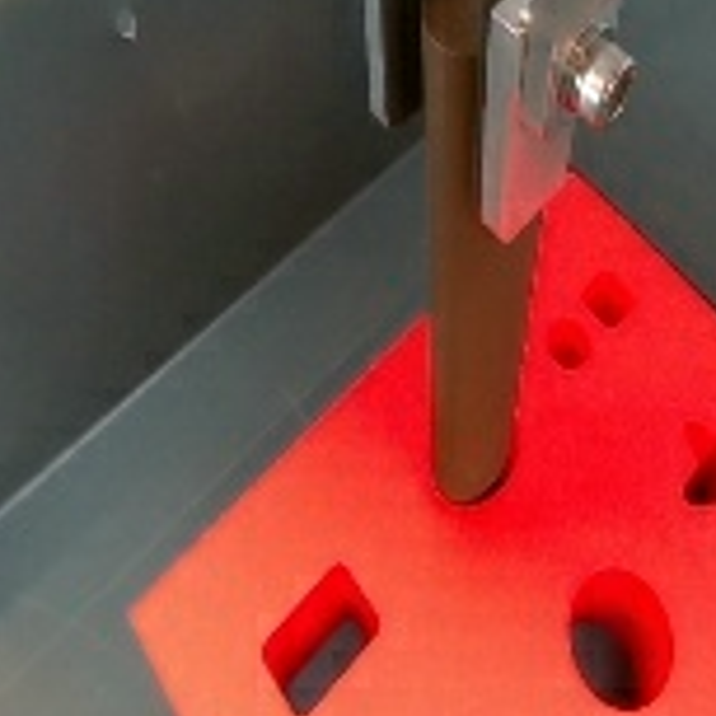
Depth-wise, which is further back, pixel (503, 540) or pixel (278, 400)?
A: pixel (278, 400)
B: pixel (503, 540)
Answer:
A
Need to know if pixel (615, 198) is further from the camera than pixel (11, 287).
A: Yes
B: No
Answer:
A
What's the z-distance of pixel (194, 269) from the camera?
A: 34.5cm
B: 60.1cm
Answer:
A
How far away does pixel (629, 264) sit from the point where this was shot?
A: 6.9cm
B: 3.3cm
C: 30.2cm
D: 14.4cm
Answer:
C
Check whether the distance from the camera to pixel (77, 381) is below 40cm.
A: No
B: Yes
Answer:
B
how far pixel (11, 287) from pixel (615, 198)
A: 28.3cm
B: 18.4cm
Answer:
A
